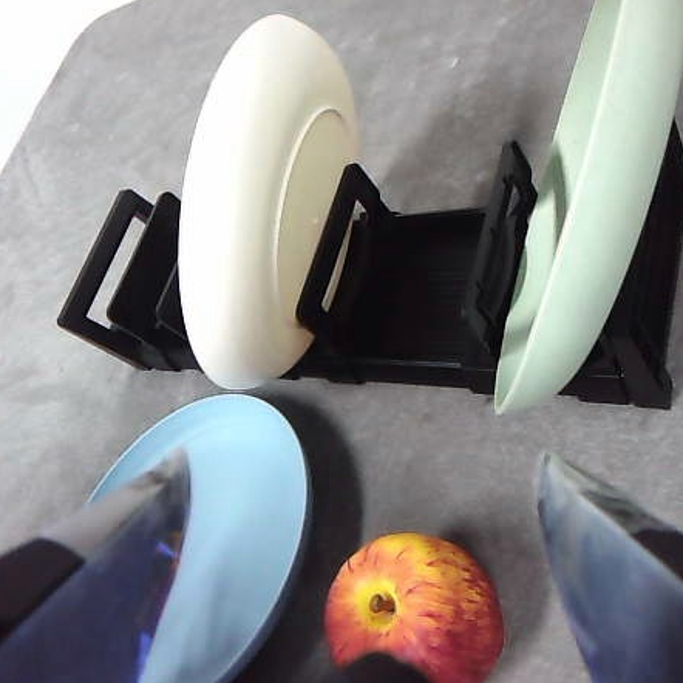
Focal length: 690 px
The white plate at x=265, y=203 and the green plate at x=587, y=186 differ in distance from the gripper's fingertips, and the farther object is the white plate.
Between the rack at x=400, y=303 and the apple, the object the gripper's fingertips would have to travel a shorter distance to reach is the apple.
